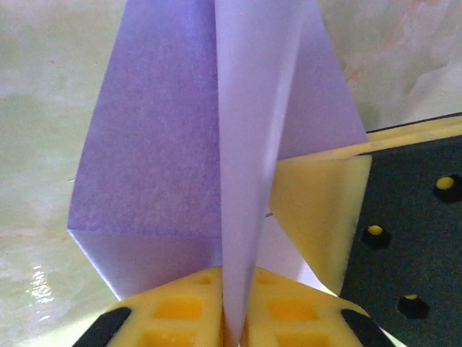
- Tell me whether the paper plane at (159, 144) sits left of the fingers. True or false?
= True.
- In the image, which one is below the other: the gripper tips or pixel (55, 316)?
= Pixel (55, 316).
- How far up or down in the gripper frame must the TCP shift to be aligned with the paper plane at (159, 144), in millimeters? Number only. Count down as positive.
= -39
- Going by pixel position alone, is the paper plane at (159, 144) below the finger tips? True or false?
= False.
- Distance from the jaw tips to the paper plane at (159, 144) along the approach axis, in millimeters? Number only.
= 8
